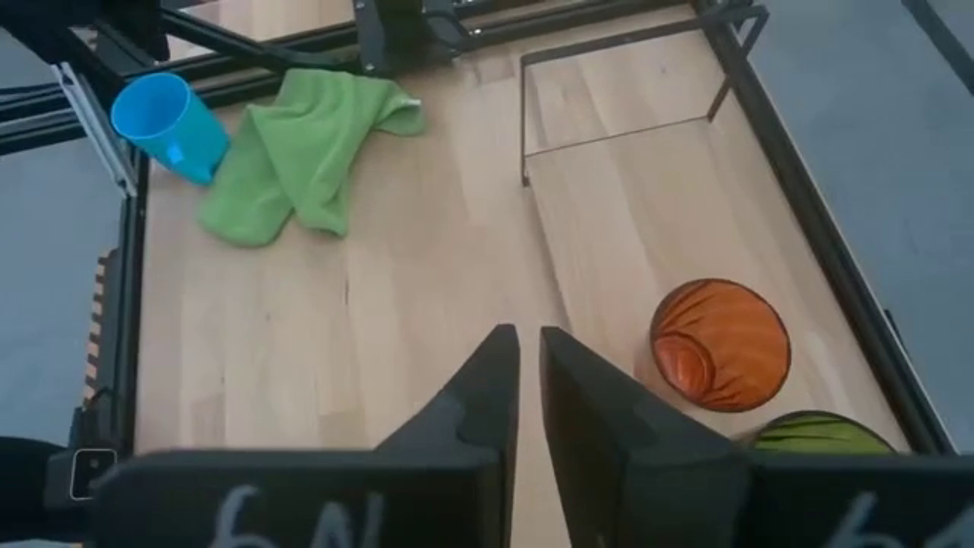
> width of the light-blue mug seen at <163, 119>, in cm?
~8 centimetres
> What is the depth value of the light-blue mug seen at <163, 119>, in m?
~0.56 metres
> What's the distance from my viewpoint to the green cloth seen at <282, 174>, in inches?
~22 inches
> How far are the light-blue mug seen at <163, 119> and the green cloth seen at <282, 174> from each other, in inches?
~6 inches
